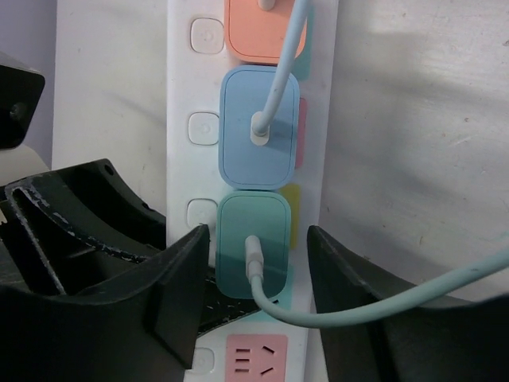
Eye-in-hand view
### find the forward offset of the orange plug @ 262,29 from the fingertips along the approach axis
5.7 cm from the fingertips.

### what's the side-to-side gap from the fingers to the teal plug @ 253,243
It comes to 0.2 cm left.

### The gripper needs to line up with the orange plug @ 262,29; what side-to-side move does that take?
I'd say 0.2 cm right.

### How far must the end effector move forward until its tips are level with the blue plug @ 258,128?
Roughly 2.3 cm ahead of the tips.

